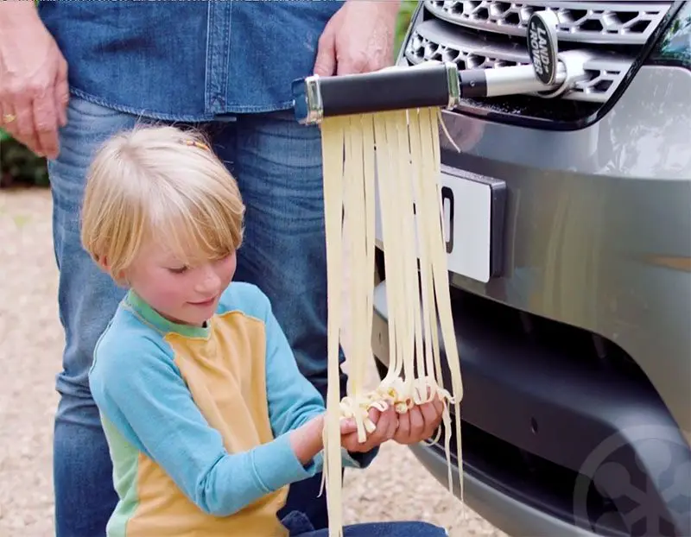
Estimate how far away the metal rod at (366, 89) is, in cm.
190.4
